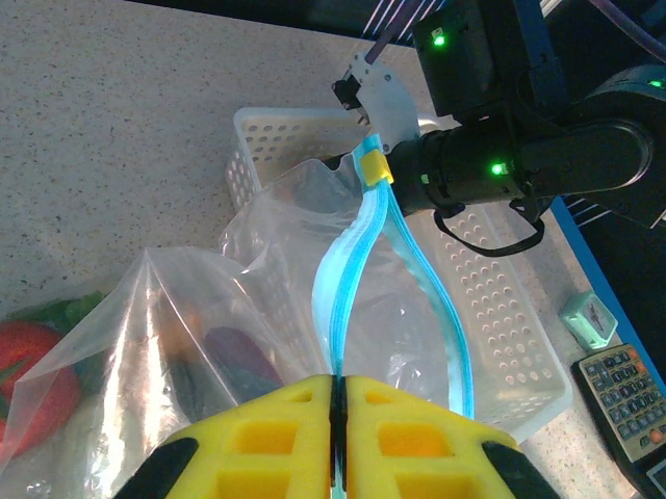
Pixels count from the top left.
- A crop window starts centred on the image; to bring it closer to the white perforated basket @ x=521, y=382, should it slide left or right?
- Right.
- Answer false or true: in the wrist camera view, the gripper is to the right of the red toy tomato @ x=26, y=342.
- True.
